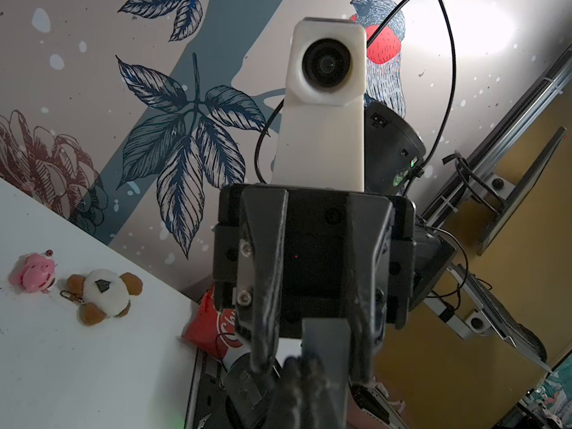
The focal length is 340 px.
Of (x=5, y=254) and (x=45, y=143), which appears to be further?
(x=45, y=143)

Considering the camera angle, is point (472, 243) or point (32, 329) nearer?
point (32, 329)

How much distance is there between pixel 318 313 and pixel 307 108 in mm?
92

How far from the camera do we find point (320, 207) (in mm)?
163

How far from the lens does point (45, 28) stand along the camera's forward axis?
545mm

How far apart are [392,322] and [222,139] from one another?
1.711 feet

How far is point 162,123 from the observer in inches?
24.24

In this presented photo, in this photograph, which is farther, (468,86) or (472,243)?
(472,243)

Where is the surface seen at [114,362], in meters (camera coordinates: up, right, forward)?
(-0.181, -0.228, 0.485)

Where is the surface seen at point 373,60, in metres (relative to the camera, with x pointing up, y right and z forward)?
(0.271, 0.165, 0.603)

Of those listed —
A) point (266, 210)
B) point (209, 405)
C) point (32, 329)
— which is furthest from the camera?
point (209, 405)

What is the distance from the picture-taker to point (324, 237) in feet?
0.54

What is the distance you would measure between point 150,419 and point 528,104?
845 millimetres

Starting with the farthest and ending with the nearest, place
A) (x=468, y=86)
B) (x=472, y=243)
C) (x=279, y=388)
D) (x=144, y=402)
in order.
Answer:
1. (x=472, y=243)
2. (x=468, y=86)
3. (x=144, y=402)
4. (x=279, y=388)

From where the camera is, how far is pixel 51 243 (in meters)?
0.55

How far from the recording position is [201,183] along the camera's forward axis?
0.67 metres

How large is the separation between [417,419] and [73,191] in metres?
1.07

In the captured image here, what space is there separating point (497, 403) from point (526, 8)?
104.2 cm

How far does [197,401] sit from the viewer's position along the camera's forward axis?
52.7 cm

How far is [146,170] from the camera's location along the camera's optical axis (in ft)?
2.13

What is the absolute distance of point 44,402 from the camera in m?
0.39

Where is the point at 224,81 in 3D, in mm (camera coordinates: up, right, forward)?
(226, -110, 593)

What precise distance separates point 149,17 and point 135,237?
38.9 cm
